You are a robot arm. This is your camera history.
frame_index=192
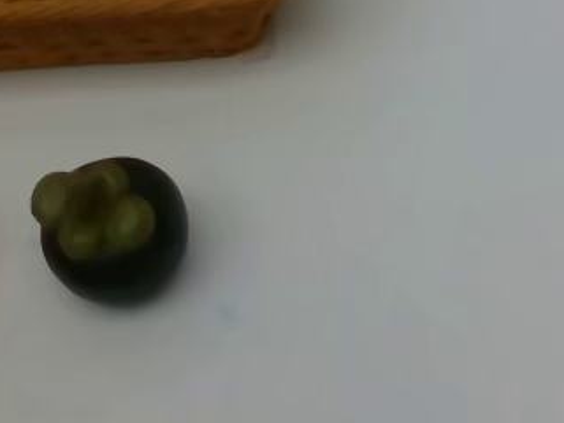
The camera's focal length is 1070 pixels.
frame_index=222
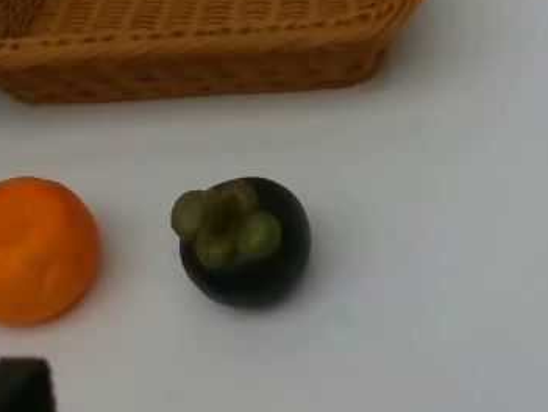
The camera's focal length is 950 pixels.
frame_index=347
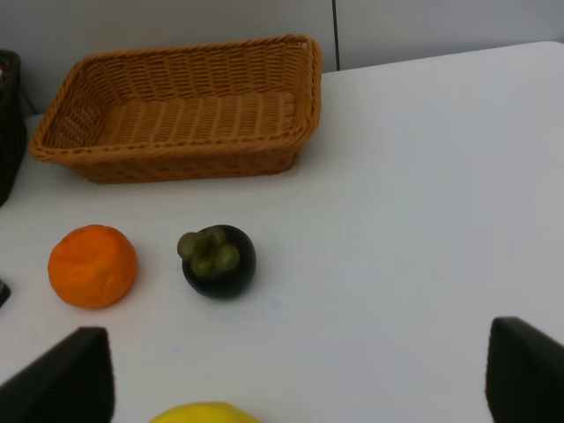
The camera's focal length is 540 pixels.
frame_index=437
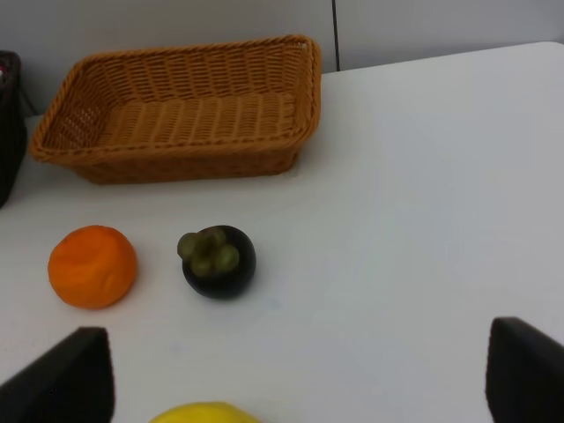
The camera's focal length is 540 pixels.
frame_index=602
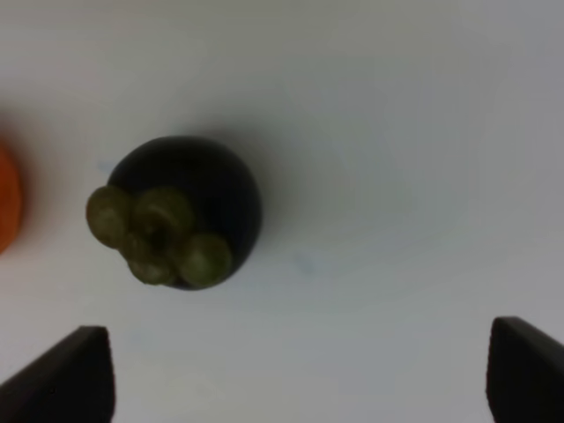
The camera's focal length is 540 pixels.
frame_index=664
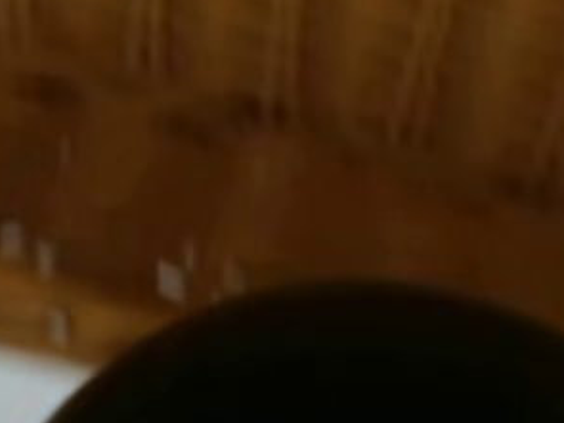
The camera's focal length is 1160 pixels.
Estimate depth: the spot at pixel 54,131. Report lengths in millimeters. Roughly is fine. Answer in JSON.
{"answer_mm": 209}
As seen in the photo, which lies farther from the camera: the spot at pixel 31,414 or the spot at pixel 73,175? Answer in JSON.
{"answer": "spot at pixel 31,414"}
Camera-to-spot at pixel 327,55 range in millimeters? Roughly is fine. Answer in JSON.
{"answer_mm": 223}
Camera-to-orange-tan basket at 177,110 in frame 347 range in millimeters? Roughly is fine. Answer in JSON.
{"answer_mm": 667}
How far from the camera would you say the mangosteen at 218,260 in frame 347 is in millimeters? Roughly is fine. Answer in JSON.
{"answer_mm": 421}
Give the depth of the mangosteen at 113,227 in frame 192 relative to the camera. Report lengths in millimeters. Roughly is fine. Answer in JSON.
{"answer_mm": 421}
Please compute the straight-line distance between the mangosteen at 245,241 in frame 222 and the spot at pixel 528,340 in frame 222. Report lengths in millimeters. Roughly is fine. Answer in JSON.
{"answer_mm": 134}
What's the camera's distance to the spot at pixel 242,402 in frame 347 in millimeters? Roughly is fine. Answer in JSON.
{"answer_mm": 393}
